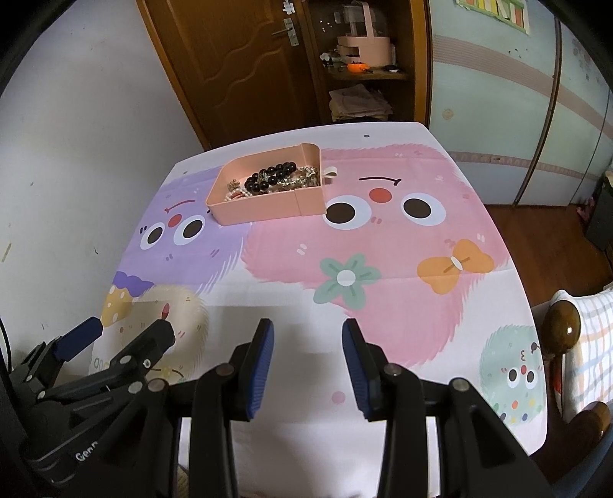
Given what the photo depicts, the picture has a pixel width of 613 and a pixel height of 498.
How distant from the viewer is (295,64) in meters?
0.981

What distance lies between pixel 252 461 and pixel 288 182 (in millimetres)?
360

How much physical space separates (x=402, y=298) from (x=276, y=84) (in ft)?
4.690

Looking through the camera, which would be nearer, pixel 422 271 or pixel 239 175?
pixel 422 271

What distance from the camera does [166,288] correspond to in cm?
30.1

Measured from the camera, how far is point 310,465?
0.156m

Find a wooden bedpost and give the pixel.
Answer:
[561, 324]

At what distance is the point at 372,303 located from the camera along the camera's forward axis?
0.237 metres

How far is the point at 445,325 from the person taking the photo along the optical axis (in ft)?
0.677

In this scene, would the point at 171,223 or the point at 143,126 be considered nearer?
the point at 171,223

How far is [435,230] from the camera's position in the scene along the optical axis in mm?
272

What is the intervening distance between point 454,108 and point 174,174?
39.70 inches

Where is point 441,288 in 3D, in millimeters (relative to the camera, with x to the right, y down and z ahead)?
(149, 27, 229)

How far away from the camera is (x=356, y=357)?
9.0 cm

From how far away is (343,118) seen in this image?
0.976m

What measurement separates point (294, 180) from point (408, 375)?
0.318 meters

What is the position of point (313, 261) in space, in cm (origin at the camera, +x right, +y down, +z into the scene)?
(0.7, -0.3, 28.0)

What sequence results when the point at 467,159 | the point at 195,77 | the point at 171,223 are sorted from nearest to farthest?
the point at 171,223
the point at 467,159
the point at 195,77
